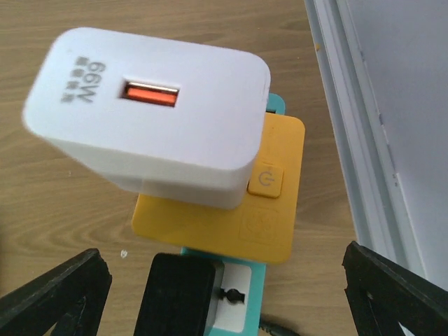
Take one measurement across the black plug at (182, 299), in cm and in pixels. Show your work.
True size ≈ 2.6 cm
Edge pixels: (144, 291), (209, 306)
Size in the image = √((209 − 144)² + (306 − 291)²) = 67 px
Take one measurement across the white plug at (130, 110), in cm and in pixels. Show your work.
True size ≈ 5.0 cm
Edge pixels: (29, 92), (261, 135)
Size in the image = √((261 − 29)² + (135 − 92)²) = 236 px
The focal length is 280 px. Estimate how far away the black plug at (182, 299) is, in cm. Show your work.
Depth = focal length × true size ÷ size in the image = 280 × 2.6 ÷ 67 = 10.9 cm
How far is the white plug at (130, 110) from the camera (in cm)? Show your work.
Depth = focal length × true size ÷ size in the image = 280 × 5.0 ÷ 236 = 5.9 cm
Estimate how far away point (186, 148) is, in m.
0.054
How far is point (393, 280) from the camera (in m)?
0.068
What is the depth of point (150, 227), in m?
0.098
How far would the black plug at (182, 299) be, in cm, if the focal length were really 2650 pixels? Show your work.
Depth = focal length × true size ÷ size in the image = 2650 × 2.6 ÷ 67 = 102.8 cm
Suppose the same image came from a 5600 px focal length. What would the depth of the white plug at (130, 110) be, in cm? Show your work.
Depth = focal length × true size ÷ size in the image = 5600 × 5.0 ÷ 236 = 118.6 cm
